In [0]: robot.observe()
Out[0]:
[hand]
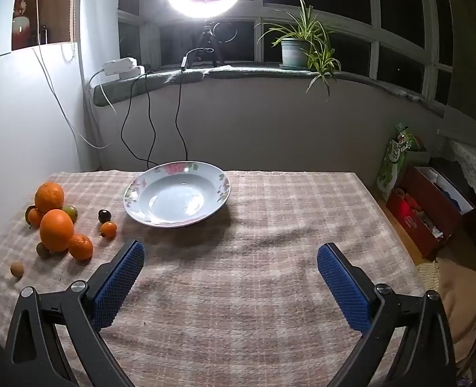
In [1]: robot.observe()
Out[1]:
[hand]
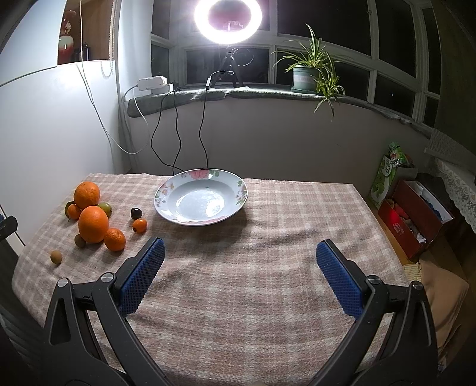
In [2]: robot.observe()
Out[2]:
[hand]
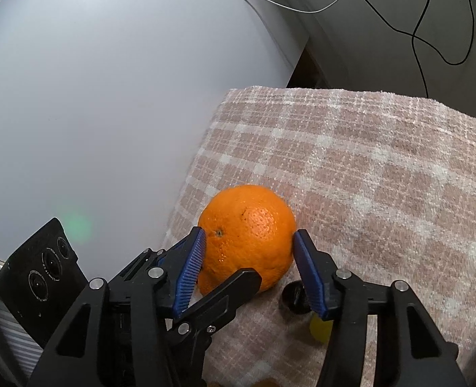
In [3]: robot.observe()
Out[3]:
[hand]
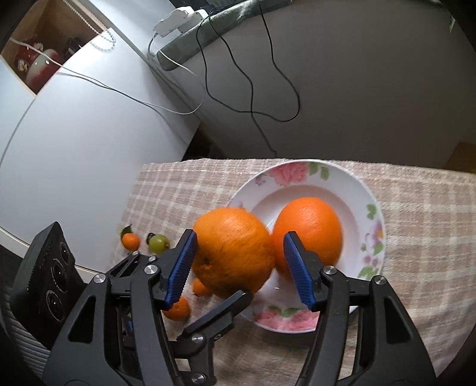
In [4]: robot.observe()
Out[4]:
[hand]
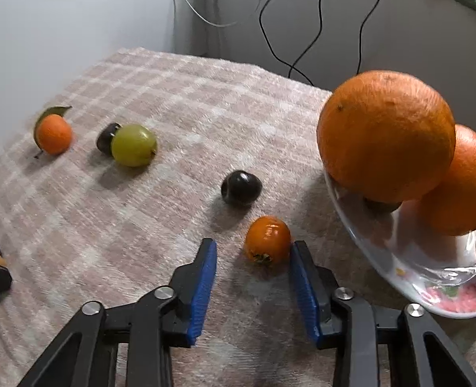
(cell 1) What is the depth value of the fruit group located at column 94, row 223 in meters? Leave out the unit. 0.24
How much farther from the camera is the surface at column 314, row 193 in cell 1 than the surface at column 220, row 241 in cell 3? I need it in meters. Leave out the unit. 0.28
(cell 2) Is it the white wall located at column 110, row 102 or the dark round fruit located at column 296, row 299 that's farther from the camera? white wall
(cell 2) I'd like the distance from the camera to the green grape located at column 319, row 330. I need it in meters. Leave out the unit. 0.10
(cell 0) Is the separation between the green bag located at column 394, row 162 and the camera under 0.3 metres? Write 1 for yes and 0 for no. 0
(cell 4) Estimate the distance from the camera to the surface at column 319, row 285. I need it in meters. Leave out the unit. 0.08
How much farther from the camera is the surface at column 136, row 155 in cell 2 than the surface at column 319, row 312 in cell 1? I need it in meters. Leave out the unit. 0.06
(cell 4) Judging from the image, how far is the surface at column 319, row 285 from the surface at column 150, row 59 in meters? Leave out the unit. 0.33
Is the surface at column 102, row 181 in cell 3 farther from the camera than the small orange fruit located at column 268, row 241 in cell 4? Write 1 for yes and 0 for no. 1
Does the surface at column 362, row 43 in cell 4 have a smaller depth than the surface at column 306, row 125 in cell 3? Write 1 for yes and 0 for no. 1
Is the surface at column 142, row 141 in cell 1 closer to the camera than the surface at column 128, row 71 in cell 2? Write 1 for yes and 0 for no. 0
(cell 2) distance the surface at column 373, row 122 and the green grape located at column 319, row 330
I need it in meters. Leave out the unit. 0.15
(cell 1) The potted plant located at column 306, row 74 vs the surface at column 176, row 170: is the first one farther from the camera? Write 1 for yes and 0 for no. 0
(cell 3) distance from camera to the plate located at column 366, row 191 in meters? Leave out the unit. 0.14
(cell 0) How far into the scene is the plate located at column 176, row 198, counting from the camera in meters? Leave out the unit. 0.35
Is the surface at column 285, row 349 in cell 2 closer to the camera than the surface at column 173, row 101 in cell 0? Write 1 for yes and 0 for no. 1
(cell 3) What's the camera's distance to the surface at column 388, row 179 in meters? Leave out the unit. 0.16
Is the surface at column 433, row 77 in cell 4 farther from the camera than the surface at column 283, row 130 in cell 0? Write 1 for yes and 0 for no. 0
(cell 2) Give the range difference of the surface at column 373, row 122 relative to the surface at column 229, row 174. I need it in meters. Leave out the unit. -0.09
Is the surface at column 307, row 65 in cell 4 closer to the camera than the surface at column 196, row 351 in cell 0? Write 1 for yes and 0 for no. 0
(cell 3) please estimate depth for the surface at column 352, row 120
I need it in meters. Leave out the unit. 0.42
